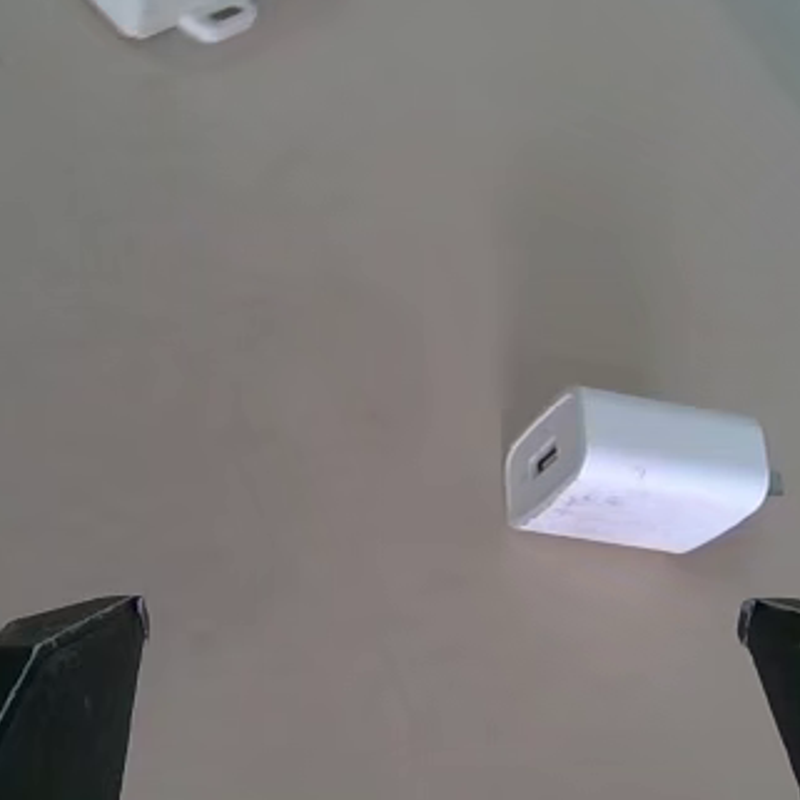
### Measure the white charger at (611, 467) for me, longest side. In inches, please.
2.4 inches.

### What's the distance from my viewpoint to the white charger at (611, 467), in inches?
The camera is 8.4 inches from the white charger at (611, 467).

